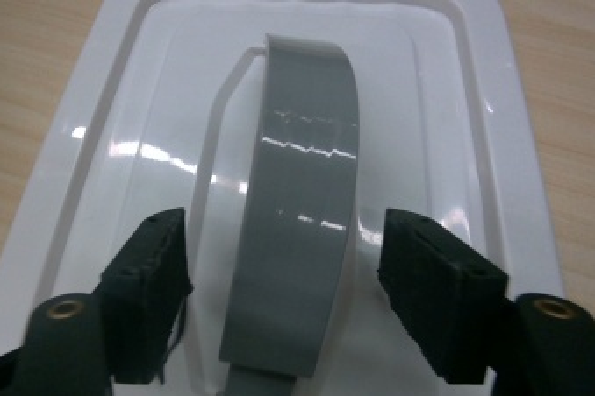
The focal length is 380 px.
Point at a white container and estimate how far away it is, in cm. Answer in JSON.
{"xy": [148, 151], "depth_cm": 14.8}
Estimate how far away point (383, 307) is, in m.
0.121
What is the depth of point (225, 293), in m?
0.126
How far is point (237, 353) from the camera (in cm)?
9.8
